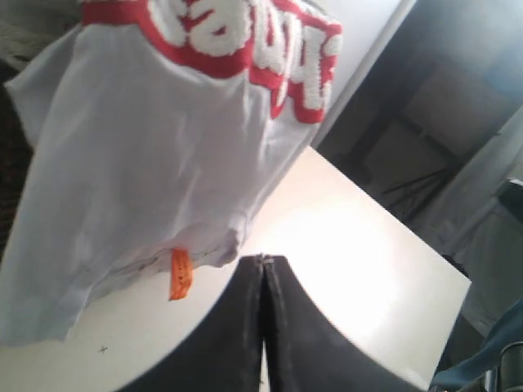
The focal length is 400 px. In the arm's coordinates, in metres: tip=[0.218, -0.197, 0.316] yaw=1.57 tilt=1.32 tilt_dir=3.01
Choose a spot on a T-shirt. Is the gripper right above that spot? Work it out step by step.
T-shirt: pixel (140, 155)
Where the gripper would land: below the image
Offset right in the image ≈ -0.049 m
Offset up in the image ≈ 0.131 m
Image right, in the arm's axes = (cos(yaw), sin(yaw)) = (cos(1.57), sin(1.57)) = (0.001, 1.000)
Image up, in the arm's axes = (-sin(yaw), cos(yaw)) = (-1.000, 0.001)
Move = offset right * image right + offset up * image up = -0.049 * (0.001, 1.000) + 0.131 * (-1.000, 0.001) = (-0.131, -0.049) m
Target = tip + move = (0.218, -0.197) + (-0.131, -0.049) = (0.087, -0.246) m
Length of the move = sqrt((-0.131)^2 + (-0.049)^2) = 0.140 m
Lined up (within 0.02 m)? 0.140 >= 0.02, so no
